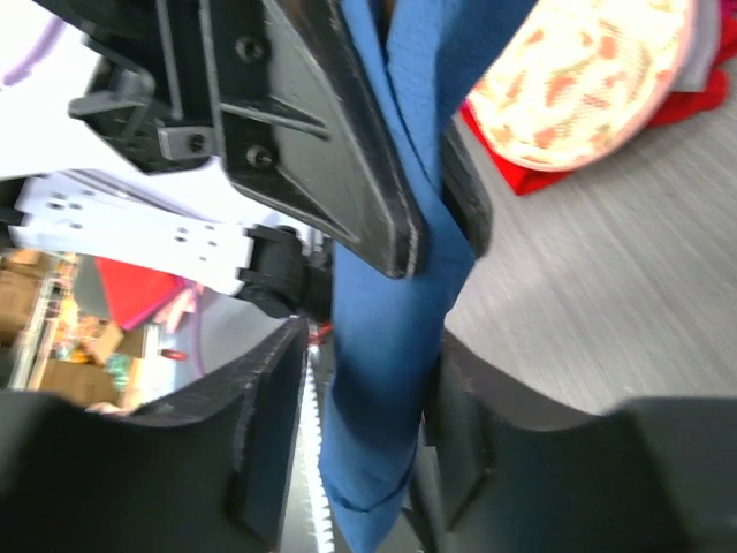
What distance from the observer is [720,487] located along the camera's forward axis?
30mm

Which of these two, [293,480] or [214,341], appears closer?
[293,480]

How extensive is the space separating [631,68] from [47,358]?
139.60 inches

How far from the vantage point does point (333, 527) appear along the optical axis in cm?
46.1

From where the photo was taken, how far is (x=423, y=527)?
400 millimetres

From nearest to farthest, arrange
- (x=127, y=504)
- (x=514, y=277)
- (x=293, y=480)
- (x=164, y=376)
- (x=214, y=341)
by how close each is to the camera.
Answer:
(x=127, y=504), (x=514, y=277), (x=293, y=480), (x=214, y=341), (x=164, y=376)

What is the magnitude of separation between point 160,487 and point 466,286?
415 millimetres

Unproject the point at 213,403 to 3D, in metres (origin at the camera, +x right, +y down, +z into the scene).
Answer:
(-0.027, 0.022, 0.076)

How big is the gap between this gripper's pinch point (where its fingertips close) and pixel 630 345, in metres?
0.271

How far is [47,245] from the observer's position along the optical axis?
390 mm

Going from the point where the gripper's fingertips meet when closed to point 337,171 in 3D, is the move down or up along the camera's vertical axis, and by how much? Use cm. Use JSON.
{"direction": "up", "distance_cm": 4.2}

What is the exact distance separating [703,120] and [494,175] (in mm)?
181

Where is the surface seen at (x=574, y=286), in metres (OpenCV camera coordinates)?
(0.171, 0.009, 0.378)

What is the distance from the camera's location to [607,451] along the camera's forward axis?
41 millimetres

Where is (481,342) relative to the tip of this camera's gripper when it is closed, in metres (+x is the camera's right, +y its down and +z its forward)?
(0.107, 0.044, 0.270)

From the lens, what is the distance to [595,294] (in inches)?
14.28

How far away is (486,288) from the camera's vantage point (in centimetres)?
43.5

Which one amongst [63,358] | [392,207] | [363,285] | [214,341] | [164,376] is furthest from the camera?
[63,358]

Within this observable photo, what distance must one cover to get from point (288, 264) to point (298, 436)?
0.707 ft

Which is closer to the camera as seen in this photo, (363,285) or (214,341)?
(363,285)

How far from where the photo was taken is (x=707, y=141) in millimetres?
344

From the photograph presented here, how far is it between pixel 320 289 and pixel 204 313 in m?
0.391

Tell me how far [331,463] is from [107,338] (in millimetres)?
2819

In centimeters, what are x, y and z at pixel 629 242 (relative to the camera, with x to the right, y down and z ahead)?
(20.8, -2.7, 35.9)

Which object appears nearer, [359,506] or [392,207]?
[392,207]

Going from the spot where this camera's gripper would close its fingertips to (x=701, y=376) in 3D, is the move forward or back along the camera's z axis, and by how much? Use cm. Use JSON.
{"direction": "forward", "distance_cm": 14.8}

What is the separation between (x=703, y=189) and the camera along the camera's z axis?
1.097 ft
